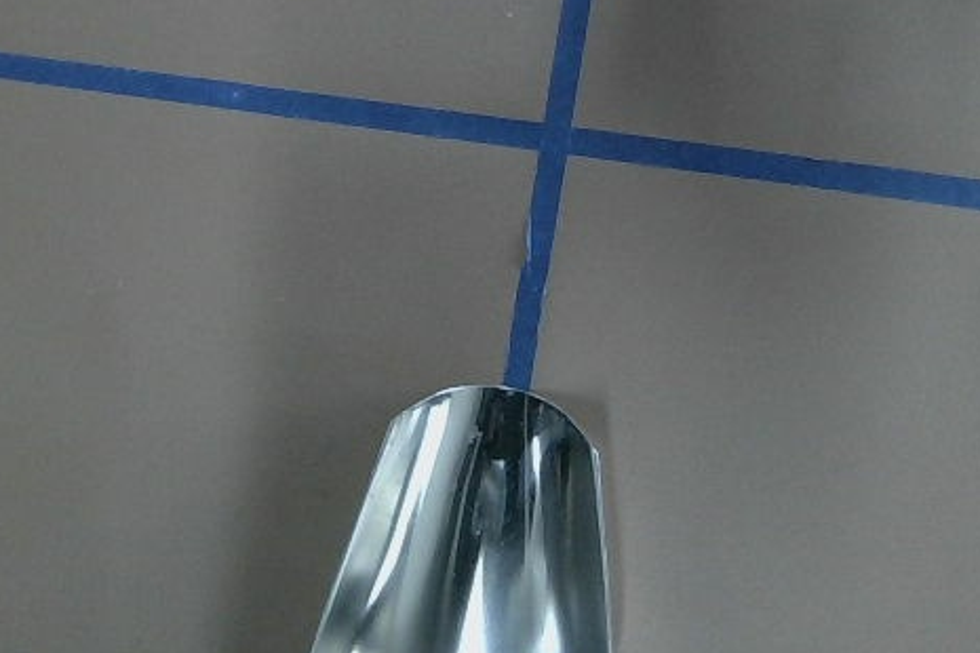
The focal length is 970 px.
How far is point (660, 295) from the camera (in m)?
0.340
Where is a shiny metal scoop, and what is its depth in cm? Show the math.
Location: (460, 647)
Opposite edges: (336, 581), (605, 581)
Span in the image = 605 − 336 = 269 px
Physical span ≈ 9.1 cm
Depth = focal length × physical span / span in the image = 970 × 9.1 / 269 = 32.8 cm
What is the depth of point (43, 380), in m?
0.369
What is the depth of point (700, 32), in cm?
33.9
